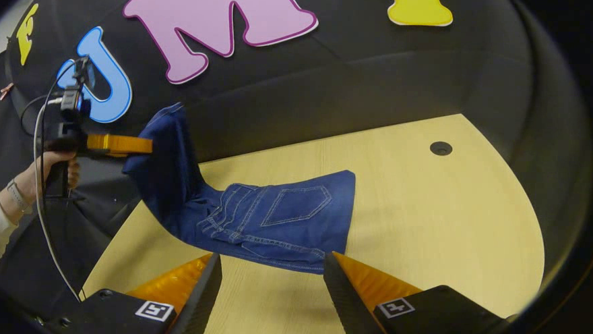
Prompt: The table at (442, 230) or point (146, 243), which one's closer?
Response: the table at (442, 230)

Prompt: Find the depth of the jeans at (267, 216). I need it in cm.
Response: approx. 40.9 cm

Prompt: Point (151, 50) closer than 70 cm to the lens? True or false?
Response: true

